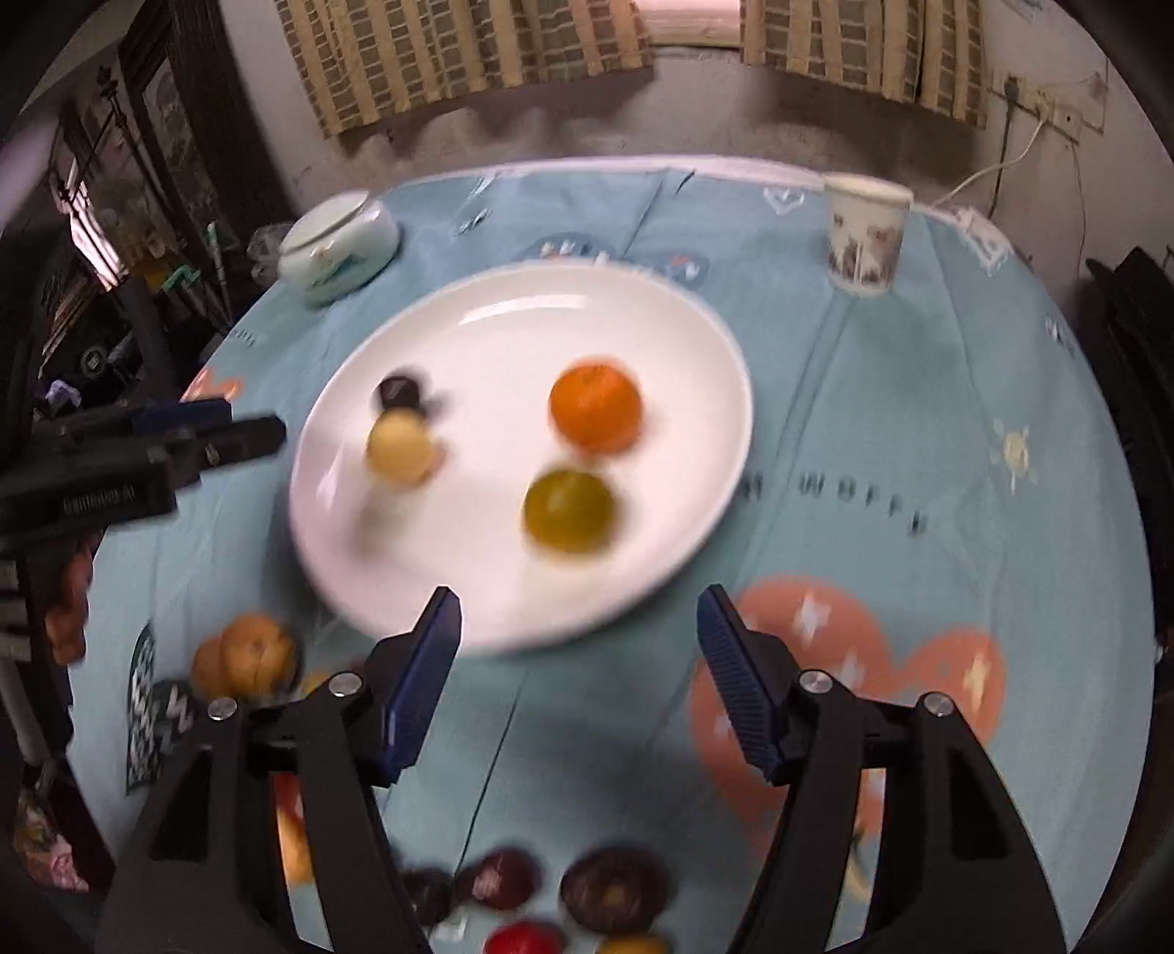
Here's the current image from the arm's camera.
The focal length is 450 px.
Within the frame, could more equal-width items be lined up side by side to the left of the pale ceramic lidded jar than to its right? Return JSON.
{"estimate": "no"}
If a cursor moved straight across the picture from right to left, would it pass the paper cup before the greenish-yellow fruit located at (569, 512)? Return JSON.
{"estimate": "yes"}
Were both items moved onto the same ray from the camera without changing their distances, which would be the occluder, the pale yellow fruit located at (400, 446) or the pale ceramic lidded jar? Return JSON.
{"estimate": "the pale yellow fruit"}
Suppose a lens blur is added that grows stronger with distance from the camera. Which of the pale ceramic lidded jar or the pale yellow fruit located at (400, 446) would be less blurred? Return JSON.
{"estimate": "the pale yellow fruit"}
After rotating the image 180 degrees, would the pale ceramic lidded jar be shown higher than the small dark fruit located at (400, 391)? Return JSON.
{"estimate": "no"}
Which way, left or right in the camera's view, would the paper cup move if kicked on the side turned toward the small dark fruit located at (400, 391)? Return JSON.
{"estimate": "right"}
